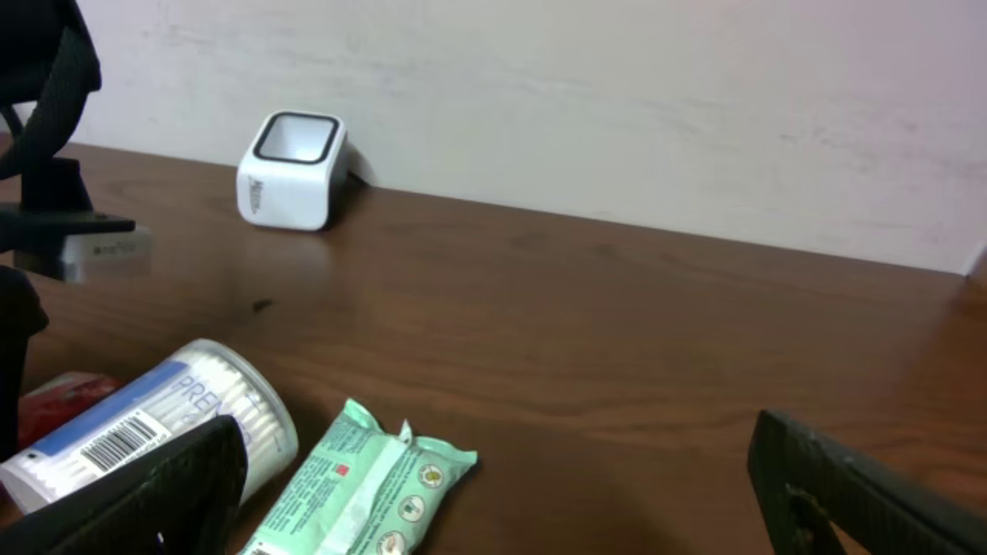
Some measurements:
Prompt: Is the pale green wipes packet at [372, 483] still farther away than 20 cm along the line the tool tip is pointing?
Response: no

Prompt: how far left or right do the fingers have to go to be in line with the pale green wipes packet at [372, 483]
Use cm.
Response: 5.6 to the left

Prompt: up or down in the cam view to aim at the pale green wipes packet at [372, 483]
Response: down

